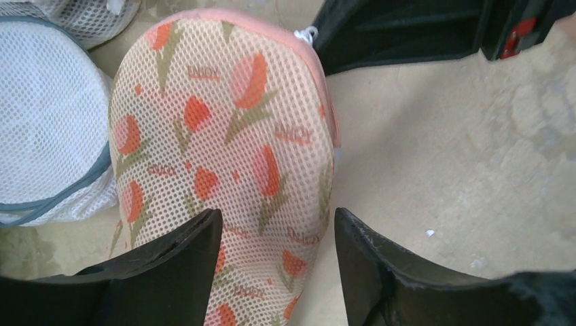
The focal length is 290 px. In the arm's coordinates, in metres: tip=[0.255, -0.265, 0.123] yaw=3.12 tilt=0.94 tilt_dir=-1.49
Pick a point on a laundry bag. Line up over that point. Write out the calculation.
Laundry bag: at (56, 180)
Where the gripper would land: (278, 213)
Gap right in the picture ≈ -0.201 m
Gap up in the picture ≈ 0.019 m
Picture right, in the arm's axes = (cos(yaw), sin(yaw)) = (cos(3.12), sin(3.12)) = (-1.000, 0.022)
Picture up, in the arm's axes = (-sin(yaw), cos(yaw)) = (-0.022, -1.000)
Move = gap right · picture right + gap up · picture up = -0.201 · (-1.000, 0.022) + 0.019 · (-0.022, -1.000) = (0.201, -0.023) m
Goal = tip + move = (0.255, -0.265) + (0.201, -0.023) = (0.456, -0.288) m
Distance to move = √(0.201² + (-0.023)²) = 0.202 m
Lined up before moving (within 0.02 m)? 0.202 ≥ 0.02, so no
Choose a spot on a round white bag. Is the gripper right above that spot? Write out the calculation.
Round white bag: at (94, 20)
Where the gripper would land: (278, 213)
Gap right in the picture ≈ -0.181 m
Gap up in the picture ≈ 0.161 m
Picture right, in the arm's axes = (cos(yaw), sin(yaw)) = (cos(3.12), sin(3.12)) = (-1.000, 0.022)
Picture up, in the arm's axes = (-sin(yaw), cos(yaw)) = (-0.022, -1.000)
Move = gap right · picture right + gap up · picture up = -0.181 · (-1.000, 0.022) + 0.161 · (-0.022, -1.000) = (0.177, -0.165) m
Goal = tip + move = (0.255, -0.265) + (0.177, -0.165) = (0.432, -0.430) m
Distance to move = √(0.177² + (-0.165)²) = 0.242 m
Lined up (within 0.02 m)? 0.242 ≥ 0.02, so no
